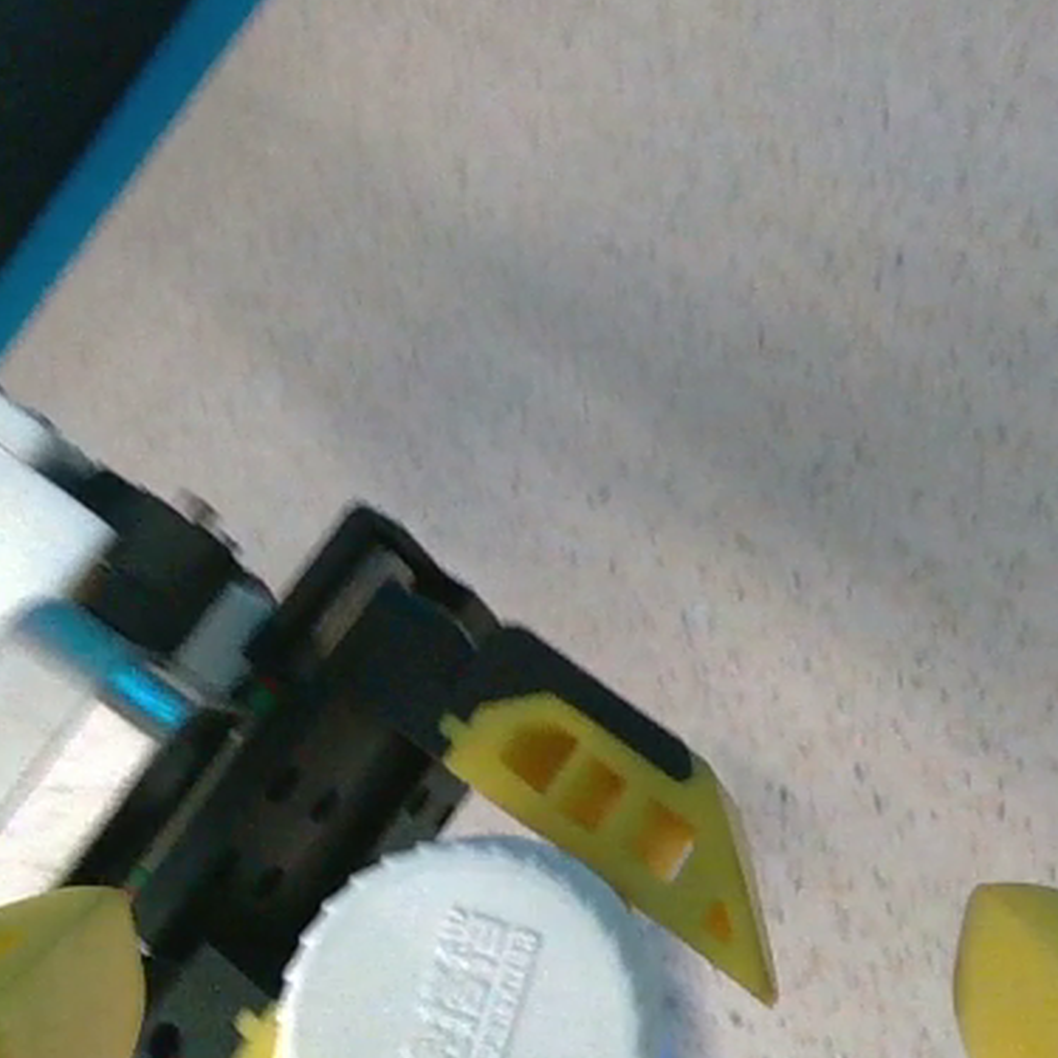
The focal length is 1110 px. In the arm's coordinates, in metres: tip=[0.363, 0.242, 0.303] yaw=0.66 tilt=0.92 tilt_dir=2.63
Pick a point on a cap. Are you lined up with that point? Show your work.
Cap: pixel (458, 1031)
Spot straight below the gripper: (659, 942)
Error right in the picture ≈ -0.020 m
Error up in the picture ≈ -0.010 m
Picture right, in the arm's axes = (cos(yaw), sin(yaw)) = (cos(0.66), sin(0.66)) = (0.790, 0.613)
Picture up, in the arm's axes = (-sin(yaw), cos(yaw)) = (-0.613, 0.790)
Move = error right * picture right + error up * picture up = -0.020 * (0.790, 0.613) + (-0.010) * (-0.613, 0.790) = (-0.010, -0.020) m
New position = tip + move = (0.363, 0.242) + (-0.010, -0.020) = (0.353, 0.222) m
Length of the move = sqrt((-0.010)^2 + (-0.020)^2) = 0.022 m
Lined up (within 0.02 m)? 0.022 >= 0.02, so no
